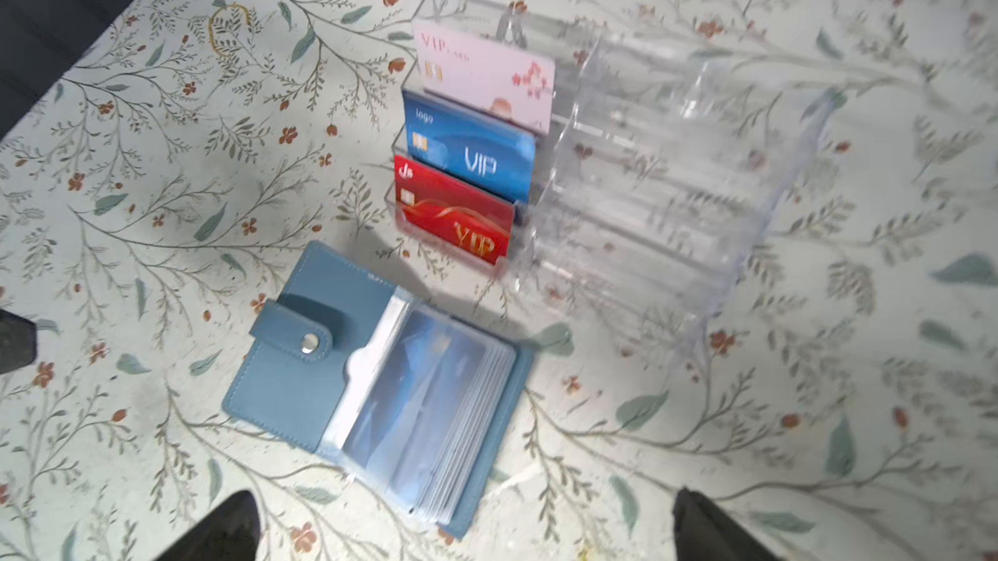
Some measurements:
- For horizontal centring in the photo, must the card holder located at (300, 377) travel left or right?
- Right.
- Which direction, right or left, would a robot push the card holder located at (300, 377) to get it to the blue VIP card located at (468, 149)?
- Right.
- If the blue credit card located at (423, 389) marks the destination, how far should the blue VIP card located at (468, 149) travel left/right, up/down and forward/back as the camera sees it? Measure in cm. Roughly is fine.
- Left 3 centimeters; down 13 centimeters; back 1 centimeter.
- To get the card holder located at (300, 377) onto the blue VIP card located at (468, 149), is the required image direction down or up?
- Up.
